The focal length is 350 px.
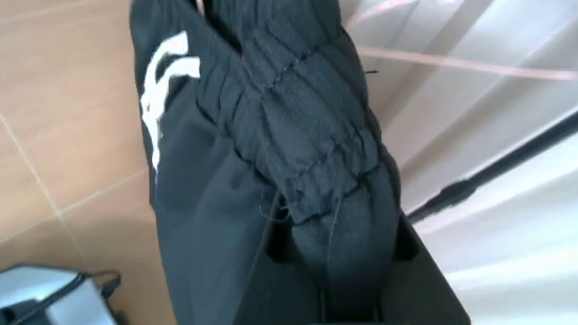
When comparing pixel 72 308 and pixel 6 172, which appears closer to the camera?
pixel 72 308

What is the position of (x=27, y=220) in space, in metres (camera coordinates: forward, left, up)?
(1.066, 0.807, -0.179)

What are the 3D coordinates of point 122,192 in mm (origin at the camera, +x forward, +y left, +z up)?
(1205, 579, -106)

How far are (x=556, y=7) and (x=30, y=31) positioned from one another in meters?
1.70

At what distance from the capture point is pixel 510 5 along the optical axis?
0.53m

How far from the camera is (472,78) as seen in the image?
0.65 metres

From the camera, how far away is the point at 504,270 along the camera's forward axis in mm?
840

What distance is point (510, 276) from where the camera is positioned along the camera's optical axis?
0.84 meters

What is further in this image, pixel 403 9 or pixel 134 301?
pixel 134 301

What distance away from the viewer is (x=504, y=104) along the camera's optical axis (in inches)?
24.58

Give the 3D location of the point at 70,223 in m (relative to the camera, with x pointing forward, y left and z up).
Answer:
(1.107, 0.700, -0.197)

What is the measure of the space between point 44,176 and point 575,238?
4.833 ft

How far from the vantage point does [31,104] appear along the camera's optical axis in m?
1.24

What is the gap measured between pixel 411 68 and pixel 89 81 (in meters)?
1.23

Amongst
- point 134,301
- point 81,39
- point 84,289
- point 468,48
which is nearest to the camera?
point 468,48

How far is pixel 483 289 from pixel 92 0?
1908mm

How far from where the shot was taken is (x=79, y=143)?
4.054 ft

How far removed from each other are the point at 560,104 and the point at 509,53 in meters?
0.12

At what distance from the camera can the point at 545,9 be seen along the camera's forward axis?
1.617ft

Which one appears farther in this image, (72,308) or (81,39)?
(81,39)

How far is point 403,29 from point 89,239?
1.10 metres

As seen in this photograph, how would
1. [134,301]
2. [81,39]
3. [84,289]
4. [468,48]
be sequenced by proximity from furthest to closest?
[81,39], [134,301], [84,289], [468,48]

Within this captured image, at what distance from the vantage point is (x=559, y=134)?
35.2cm
